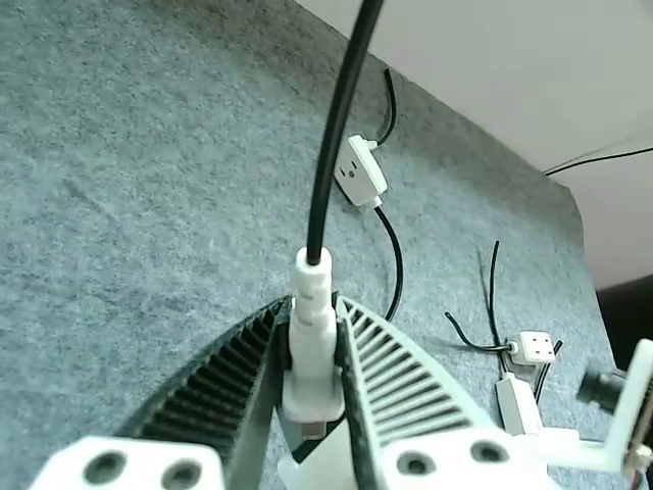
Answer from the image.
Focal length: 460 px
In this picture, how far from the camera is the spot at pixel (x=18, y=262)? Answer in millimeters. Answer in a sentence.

The depth of the spot at pixel (x=18, y=262) is 207 mm.

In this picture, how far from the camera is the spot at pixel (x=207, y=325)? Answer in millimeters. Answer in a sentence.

The depth of the spot at pixel (x=207, y=325) is 257 mm.

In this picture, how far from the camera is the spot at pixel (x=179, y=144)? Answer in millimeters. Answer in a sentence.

The depth of the spot at pixel (x=179, y=144) is 289 mm.

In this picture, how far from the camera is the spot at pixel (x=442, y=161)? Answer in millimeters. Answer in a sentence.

The depth of the spot at pixel (x=442, y=161) is 518 mm.

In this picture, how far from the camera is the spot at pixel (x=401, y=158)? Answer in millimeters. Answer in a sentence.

The depth of the spot at pixel (x=401, y=158) is 462 mm.

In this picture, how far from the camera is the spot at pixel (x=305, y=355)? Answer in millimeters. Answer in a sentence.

The depth of the spot at pixel (x=305, y=355) is 120 mm.

